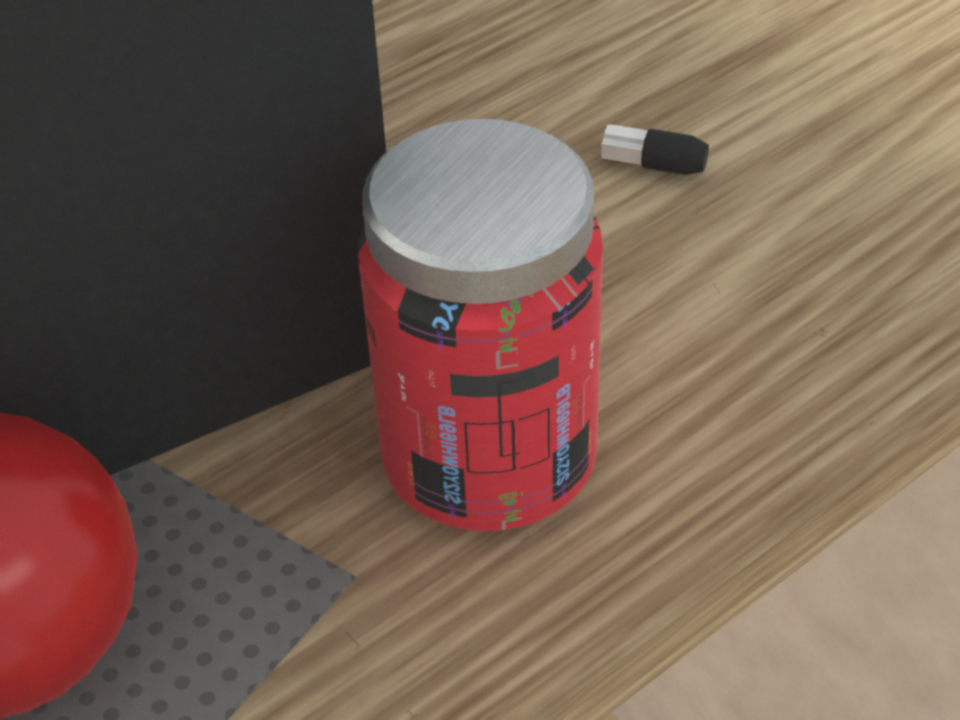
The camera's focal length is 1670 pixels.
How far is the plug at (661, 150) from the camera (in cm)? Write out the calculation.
Actual size ≈ 3.8 cm
Edges: (603, 140), (707, 158)
Size in pixels = sqrt((707 - 603)^2 + (158 - 140)^2) = 106 px
Distance = focal length * actual size / size in pixels = 1670 * 3.8 / 106 = 59.9 cm
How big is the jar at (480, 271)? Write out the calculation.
Actual size ≈ 11.8 cm
Edges: (480, 119), (480, 530)
Size in pixels = 530 - 119 = 411 px
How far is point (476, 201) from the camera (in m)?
0.427
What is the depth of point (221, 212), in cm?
46.3
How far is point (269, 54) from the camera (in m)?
0.437
